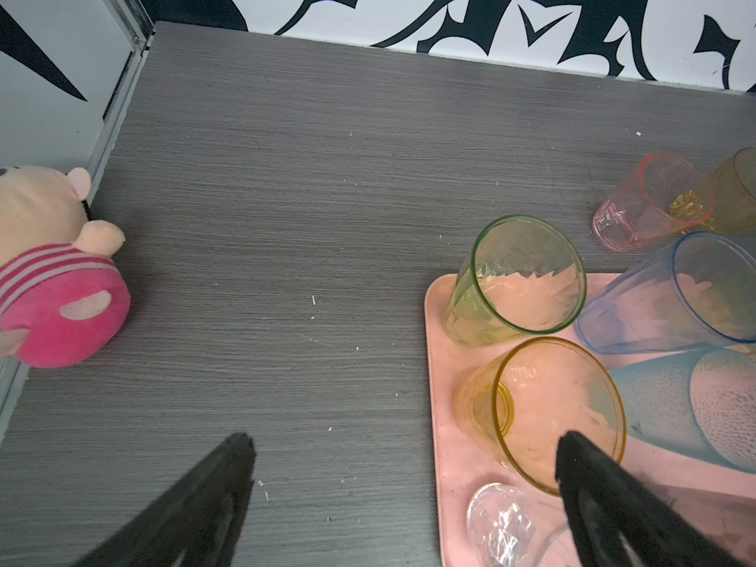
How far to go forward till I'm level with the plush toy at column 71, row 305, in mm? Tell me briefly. 149 mm.
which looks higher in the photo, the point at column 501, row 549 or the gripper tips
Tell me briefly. The gripper tips are higher in the photo.
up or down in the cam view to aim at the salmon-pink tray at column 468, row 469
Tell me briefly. Move the hand down.
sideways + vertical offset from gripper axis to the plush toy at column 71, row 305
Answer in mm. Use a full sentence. It's 252 mm left and 43 mm down in the gripper's frame.
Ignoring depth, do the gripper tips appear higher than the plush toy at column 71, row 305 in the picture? No.
